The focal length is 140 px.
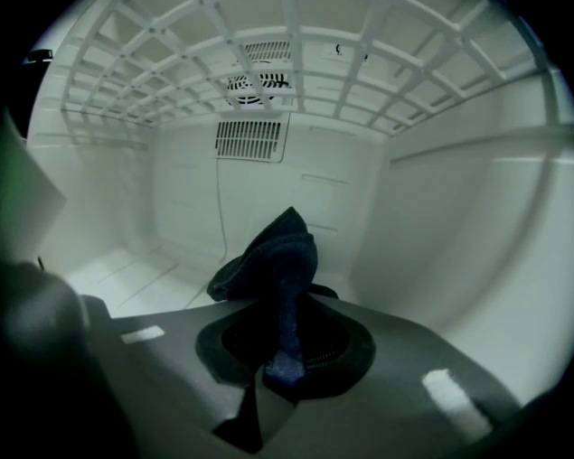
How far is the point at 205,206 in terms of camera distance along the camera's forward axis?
183mm

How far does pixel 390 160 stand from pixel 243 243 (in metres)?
0.211

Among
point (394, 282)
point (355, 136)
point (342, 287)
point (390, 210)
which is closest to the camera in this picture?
point (394, 282)

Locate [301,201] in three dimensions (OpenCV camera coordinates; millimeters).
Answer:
(18, -35, 164)

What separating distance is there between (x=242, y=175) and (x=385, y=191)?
17.1cm

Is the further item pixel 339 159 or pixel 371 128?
pixel 339 159

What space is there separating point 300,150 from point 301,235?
0.109 meters

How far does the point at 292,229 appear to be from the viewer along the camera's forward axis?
10.7 centimetres

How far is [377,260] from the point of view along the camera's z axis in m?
0.124

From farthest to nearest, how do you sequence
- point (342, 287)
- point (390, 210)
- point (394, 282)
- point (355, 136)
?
1. point (342, 287)
2. point (355, 136)
3. point (390, 210)
4. point (394, 282)

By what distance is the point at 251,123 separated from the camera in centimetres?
14.8

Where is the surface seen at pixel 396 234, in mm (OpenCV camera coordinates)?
(96, 5, 101)

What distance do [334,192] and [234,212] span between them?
0.134m

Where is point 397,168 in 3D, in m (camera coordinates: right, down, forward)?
(0.108, -0.060, 0.104)

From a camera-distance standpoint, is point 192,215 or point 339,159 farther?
point 192,215

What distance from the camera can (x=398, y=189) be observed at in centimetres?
10.3

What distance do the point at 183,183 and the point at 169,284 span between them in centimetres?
14.6

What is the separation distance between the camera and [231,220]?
183 millimetres

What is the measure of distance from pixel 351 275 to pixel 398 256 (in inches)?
3.50

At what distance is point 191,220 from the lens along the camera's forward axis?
0.192 meters

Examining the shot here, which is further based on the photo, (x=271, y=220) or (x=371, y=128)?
(x=271, y=220)

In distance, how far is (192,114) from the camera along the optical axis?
0.404ft

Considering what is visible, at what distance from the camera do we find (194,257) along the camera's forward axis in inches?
7.27
